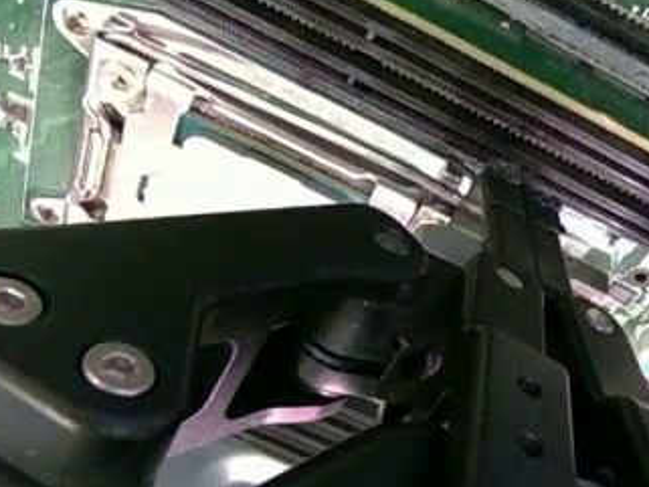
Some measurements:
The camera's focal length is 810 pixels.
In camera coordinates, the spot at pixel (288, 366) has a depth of 11.1 centimeters.
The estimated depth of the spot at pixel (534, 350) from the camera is 9.5 centimeters.
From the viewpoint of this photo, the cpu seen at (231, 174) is 17.1 centimeters away.
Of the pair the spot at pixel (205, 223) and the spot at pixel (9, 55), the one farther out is the spot at pixel (9, 55).
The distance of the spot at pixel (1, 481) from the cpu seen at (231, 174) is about 10.4 centimeters.
